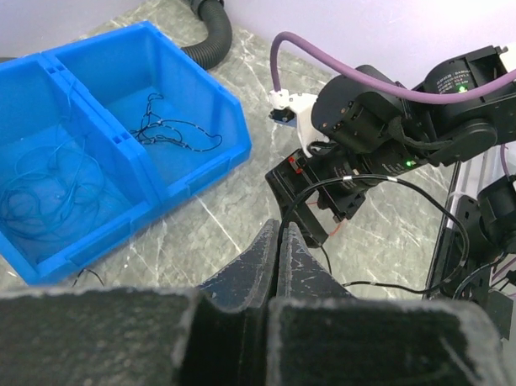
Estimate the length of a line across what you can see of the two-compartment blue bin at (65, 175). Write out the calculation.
True size ≈ 25.1 cm
Edges: (32, 55), (145, 225)
Apparent size = sqrt((145 - 32)^2 + (225 - 55)^2) = 204 px
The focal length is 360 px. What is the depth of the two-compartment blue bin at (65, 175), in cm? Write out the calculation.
Distance from the camera = focal length * true size / apparent size = 360 * 25.1 / 204 = 44.3 cm
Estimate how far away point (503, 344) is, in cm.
49.8
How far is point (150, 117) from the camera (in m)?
0.57
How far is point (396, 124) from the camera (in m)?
0.30
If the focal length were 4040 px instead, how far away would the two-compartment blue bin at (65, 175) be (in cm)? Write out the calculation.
Distance from the camera = focal length * true size / apparent size = 4040 * 25.1 / 204 = 497.1 cm
